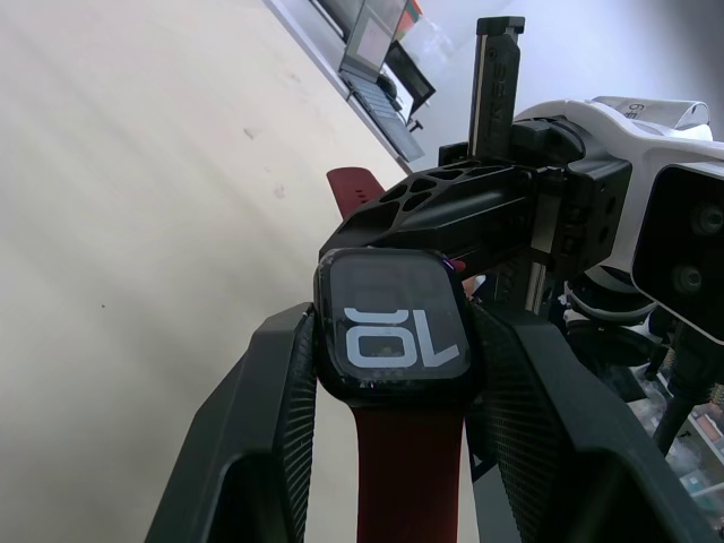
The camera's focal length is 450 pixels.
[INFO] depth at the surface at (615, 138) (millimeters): 136
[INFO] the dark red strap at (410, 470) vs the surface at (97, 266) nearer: dark red strap at (410, 470)
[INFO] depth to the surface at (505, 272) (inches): 6
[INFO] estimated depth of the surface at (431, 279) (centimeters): 10
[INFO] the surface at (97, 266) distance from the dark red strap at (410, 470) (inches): 5
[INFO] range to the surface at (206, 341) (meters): 0.18
